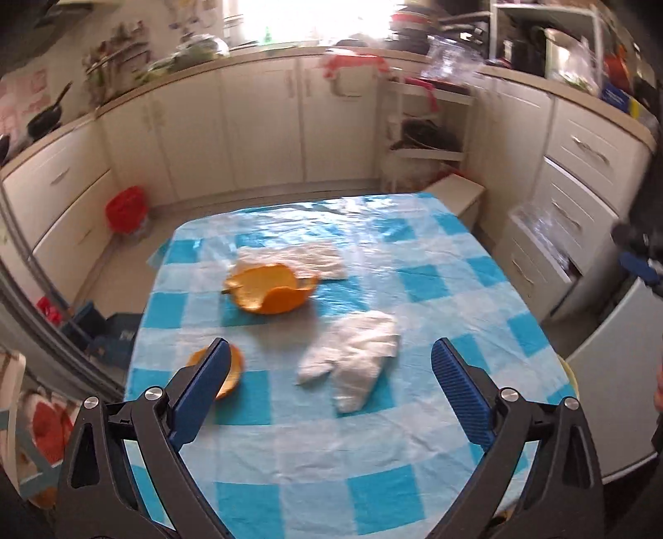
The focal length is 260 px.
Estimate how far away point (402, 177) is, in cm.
104.5
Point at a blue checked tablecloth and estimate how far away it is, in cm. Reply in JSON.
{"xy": [414, 415], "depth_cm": 19.1}
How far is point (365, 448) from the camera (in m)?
0.173
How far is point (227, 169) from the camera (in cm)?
115.8
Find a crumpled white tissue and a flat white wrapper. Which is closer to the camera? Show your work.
Crumpled white tissue: at (352, 361), depth: about 21.5 cm
Flat white wrapper: at (298, 259), depth: about 33.2 cm
Compare the depths: 21.5 < 33.2
Answer: crumpled white tissue
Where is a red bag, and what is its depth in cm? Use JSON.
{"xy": [124, 207], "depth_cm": 95.0}
